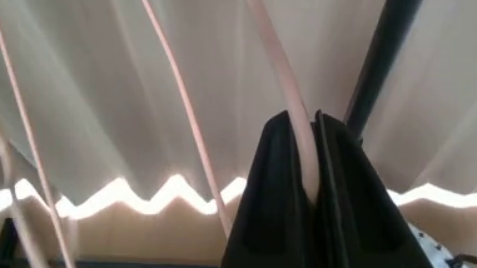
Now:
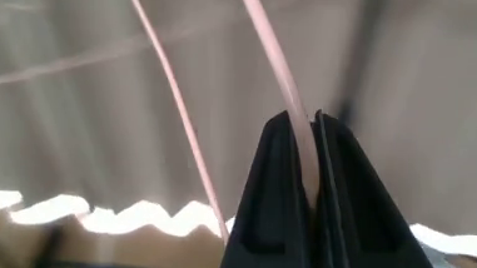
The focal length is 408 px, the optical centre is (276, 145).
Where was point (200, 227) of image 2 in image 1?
[178, 200]
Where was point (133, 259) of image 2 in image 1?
[102, 249]
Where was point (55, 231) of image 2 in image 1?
[7, 222]
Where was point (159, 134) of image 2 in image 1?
[108, 117]
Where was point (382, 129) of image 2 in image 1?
[387, 90]
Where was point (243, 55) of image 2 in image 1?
[204, 18]
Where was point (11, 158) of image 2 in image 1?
out of view
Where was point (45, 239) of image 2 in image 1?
out of view
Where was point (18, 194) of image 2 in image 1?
out of view
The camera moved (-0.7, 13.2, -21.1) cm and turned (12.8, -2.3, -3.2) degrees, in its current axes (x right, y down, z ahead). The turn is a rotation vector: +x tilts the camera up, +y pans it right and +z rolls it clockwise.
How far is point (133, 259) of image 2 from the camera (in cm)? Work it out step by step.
In image 1: (102, 249)
Lens distortion: small
Without the rotation = (102, 249) rotated by (-12.8, 2.3, 3.2) degrees = (99, 340)
Parallax in y = 340 - 259 = 81 px
Pixels from centre = 340 - 145 = 195 px
Depth = (focal length × move down - pixels from centre × move ahead) / parallax = (408 × 13.2 - 195 × (-21.1)) / 81 = (5385.6 - (-4114.5)) / 81 = 9500.1 / 81 = 117.3 cm
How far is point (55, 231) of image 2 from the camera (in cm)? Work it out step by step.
In image 1: (7, 222)
Lens distortion: small
Without the rotation = (7, 222) rotated by (-12.8, 2.3, 3.2) degrees = (7, 303)
Parallax in y = 303 - 231 = 72 px
Pixels from centre = 303 - 145 = 158 px
Depth = (focal length × move down - pixels from centre × move ahead) / parallax = (408 × 13.2 - 158 × (-21.1)) / 72 = (5385.6 - (-3333.8)) / 72 = 8719.4 / 72 = 121.1 cm
